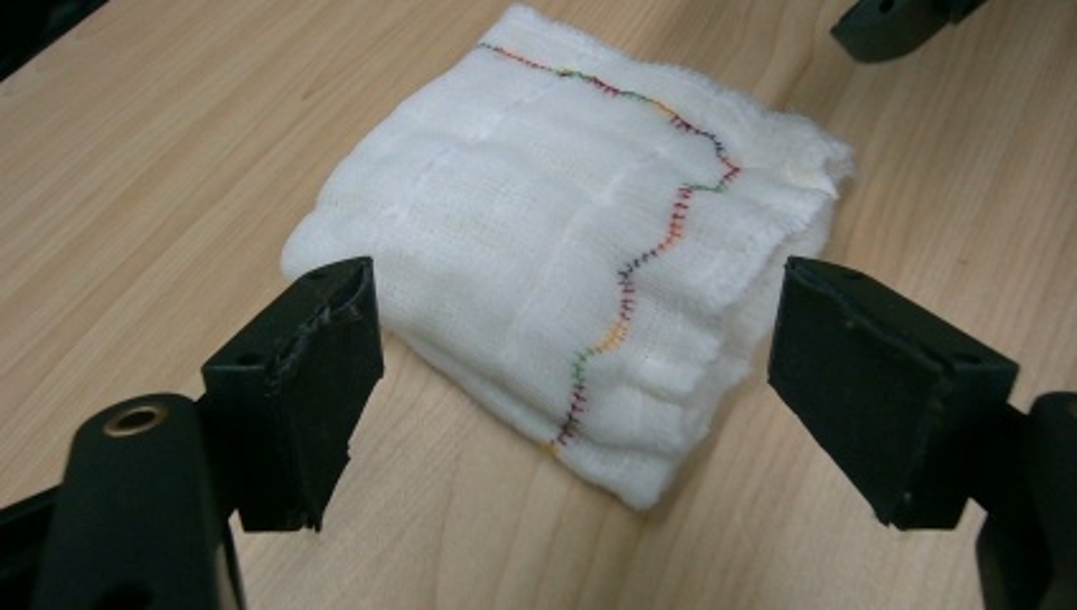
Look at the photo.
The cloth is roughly 13.7 cm across.
